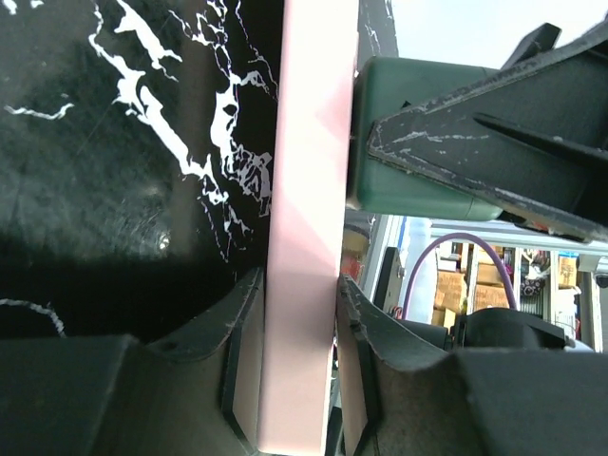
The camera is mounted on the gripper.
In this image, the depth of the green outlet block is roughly 0.13 metres.
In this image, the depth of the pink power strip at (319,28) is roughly 0.13 metres.
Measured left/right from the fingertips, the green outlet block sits 0.03 metres to the right.
